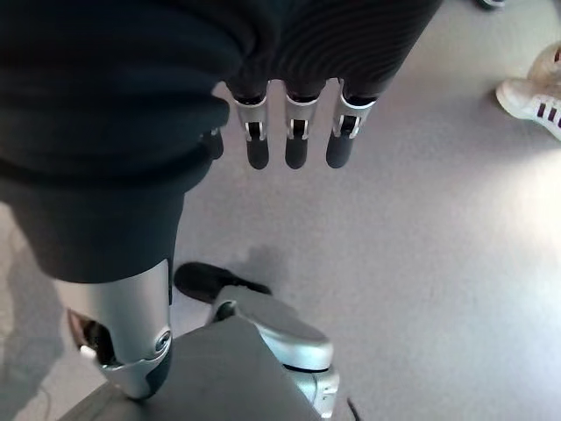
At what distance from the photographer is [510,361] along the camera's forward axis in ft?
2.016

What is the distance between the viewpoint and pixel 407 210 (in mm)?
649

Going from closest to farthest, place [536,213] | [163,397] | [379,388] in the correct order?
[163,397] < [379,388] < [536,213]

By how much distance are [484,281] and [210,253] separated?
624 millimetres

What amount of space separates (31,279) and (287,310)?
0.483 m

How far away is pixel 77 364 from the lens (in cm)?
49.3

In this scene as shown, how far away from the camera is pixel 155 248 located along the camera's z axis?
74 mm

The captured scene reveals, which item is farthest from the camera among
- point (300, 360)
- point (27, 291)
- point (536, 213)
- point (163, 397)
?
point (536, 213)

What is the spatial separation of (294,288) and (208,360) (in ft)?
1.444

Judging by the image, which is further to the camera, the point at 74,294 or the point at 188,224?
the point at 188,224

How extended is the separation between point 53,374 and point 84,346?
566 millimetres

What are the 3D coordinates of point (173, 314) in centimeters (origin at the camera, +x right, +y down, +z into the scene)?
(-18.6, 17.9, 55.5)

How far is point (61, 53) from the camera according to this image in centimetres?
4.5

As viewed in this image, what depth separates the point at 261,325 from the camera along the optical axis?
0.273 metres

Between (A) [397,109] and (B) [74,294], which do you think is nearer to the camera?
(B) [74,294]

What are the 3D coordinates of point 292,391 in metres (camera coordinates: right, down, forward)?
(0.014, 0.094, 0.157)

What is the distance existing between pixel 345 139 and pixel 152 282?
136mm

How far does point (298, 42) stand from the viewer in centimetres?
7.4

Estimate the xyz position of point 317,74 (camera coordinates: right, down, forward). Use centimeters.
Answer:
(1.6, -4.7, 8.7)

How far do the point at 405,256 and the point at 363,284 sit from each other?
12.0 cm

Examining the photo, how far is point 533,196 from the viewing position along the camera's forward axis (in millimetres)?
694

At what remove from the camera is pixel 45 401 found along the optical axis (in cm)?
48.6
